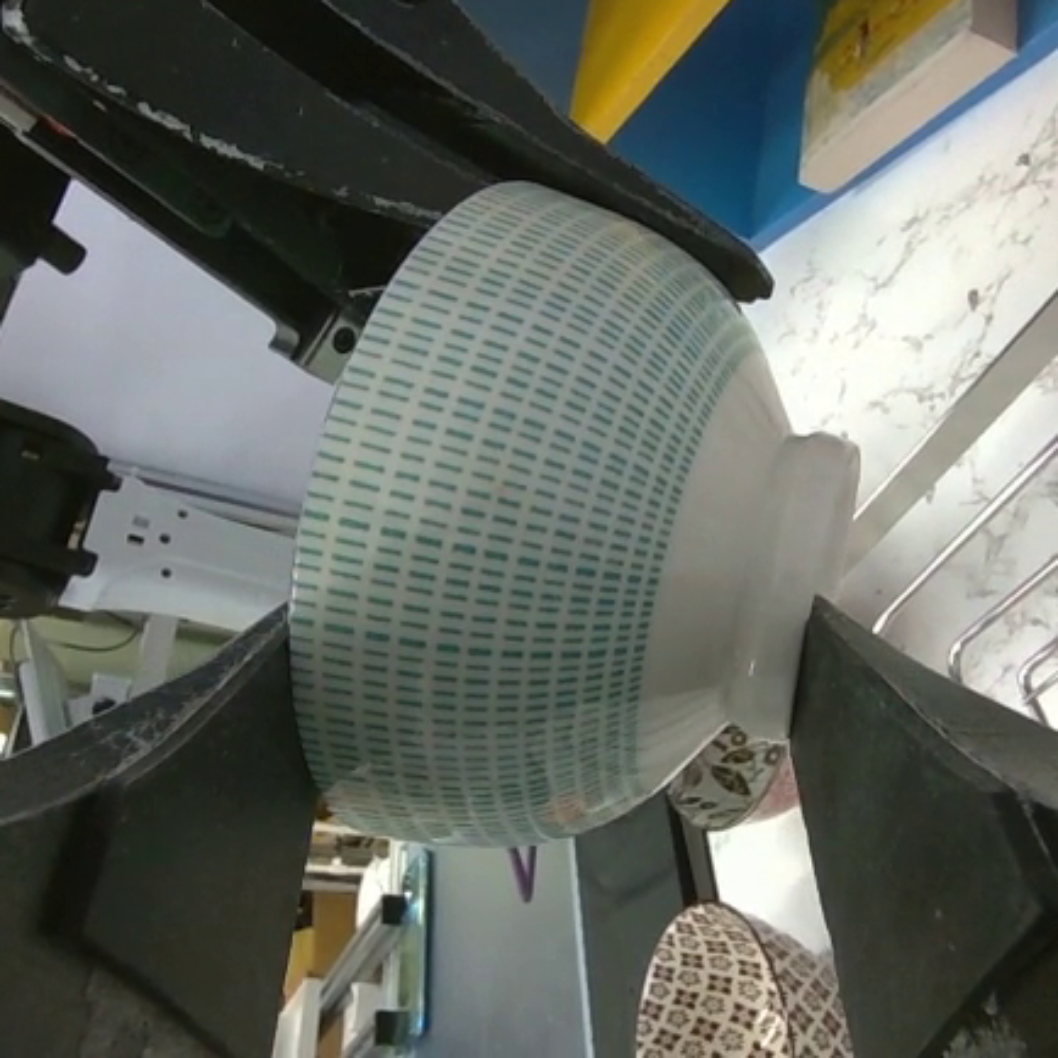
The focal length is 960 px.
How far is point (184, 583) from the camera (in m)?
0.50
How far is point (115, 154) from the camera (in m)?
0.16
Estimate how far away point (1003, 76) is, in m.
0.42
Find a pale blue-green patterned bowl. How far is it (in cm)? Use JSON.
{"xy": [571, 535], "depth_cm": 11.7}
